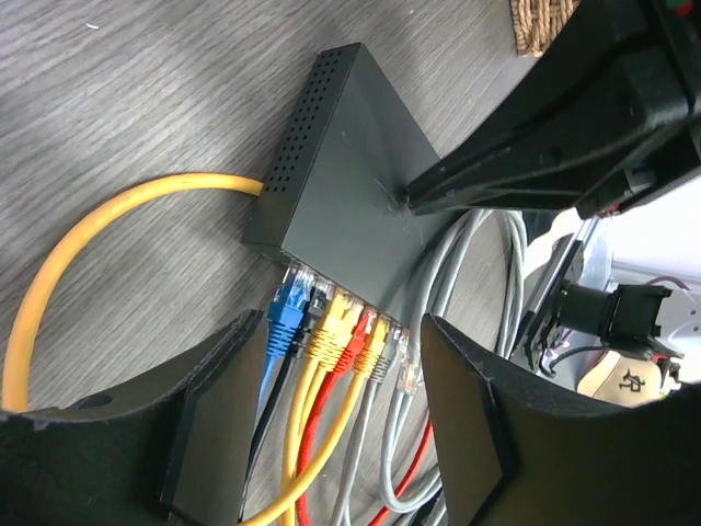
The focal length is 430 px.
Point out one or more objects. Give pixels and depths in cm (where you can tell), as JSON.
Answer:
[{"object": "yellow cable", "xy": [219, 184]}, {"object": "wicker basket", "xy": [542, 22], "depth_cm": 32.8}]

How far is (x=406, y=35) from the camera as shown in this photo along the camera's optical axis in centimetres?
24.5

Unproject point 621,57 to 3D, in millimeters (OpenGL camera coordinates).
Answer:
(81, 62, -128)

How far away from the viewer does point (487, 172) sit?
184 millimetres

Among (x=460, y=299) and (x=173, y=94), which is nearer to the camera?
(x=173, y=94)

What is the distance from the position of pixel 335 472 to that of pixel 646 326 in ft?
1.33

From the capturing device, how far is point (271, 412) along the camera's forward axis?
7.55 inches

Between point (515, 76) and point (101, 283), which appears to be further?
point (515, 76)

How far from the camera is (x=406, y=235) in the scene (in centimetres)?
23.8

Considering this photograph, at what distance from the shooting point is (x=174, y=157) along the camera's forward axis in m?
0.16

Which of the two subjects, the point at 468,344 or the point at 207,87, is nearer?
the point at 468,344

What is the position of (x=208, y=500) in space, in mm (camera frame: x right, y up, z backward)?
(-30, -49, -89)

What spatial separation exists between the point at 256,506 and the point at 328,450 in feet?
0.22

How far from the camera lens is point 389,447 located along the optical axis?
27.1 cm

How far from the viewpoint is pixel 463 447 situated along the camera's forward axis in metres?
0.10

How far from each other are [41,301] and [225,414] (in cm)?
7.9

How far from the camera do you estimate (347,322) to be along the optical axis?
0.711ft

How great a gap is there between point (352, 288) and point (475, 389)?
0.12 meters
